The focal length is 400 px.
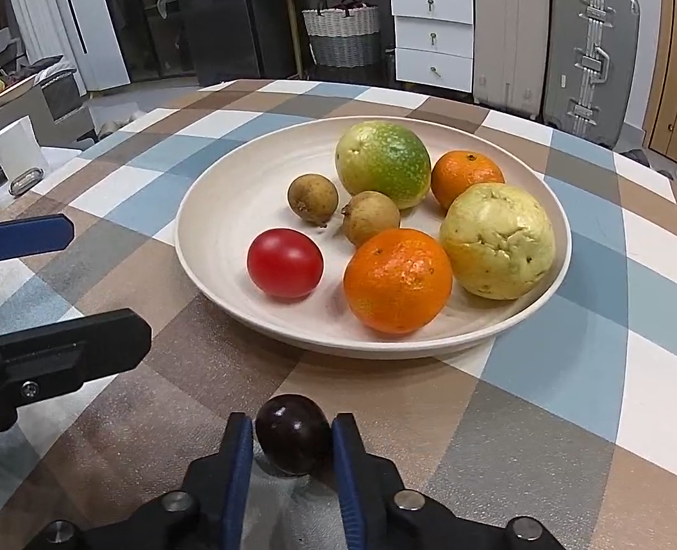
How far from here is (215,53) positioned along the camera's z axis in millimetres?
1945

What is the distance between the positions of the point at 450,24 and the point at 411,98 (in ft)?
4.394

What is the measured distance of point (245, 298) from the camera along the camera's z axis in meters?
0.171

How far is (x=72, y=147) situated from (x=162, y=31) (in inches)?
48.35

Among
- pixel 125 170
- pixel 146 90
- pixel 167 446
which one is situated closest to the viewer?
pixel 167 446

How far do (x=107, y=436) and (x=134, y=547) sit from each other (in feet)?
0.303

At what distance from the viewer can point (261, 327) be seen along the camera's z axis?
129mm

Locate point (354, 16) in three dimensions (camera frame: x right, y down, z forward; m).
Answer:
(0.106, -1.151, 1.478)

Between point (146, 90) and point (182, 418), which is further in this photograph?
point (146, 90)

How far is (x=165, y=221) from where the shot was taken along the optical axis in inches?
9.19

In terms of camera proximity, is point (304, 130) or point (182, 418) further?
point (304, 130)

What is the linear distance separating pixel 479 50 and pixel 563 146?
4.501ft

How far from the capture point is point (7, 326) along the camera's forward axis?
17.3cm

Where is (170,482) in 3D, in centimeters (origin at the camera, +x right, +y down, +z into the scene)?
(-5.8, 7.1, 11.4)

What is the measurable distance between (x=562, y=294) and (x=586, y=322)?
0.064 ft

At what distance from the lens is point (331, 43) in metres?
1.590

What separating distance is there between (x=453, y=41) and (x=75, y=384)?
1.737 meters

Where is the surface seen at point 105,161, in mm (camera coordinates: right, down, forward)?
(-225, -122, 331)

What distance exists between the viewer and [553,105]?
1313 mm

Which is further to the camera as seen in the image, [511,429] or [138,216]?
[138,216]

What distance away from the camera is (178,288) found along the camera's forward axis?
186 mm

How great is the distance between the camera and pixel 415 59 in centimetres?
152.2

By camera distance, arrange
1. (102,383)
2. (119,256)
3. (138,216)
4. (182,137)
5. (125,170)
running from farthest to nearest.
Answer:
(182,137)
(125,170)
(138,216)
(119,256)
(102,383)
